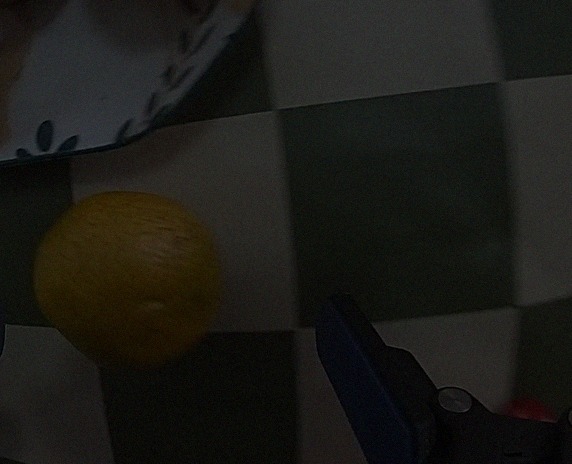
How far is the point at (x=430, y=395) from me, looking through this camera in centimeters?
8.0 centimetres
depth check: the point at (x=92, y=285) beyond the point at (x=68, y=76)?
nope
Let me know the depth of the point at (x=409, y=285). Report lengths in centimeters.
16.5 centimetres
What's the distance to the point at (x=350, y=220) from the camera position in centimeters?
16.4 centimetres
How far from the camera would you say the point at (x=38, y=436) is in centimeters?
19.4 centimetres
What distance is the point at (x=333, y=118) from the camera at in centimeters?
16.0 centimetres
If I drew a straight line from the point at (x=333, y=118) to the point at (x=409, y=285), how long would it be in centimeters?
6.2 centimetres
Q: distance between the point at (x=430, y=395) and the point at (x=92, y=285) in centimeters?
9.0 centimetres
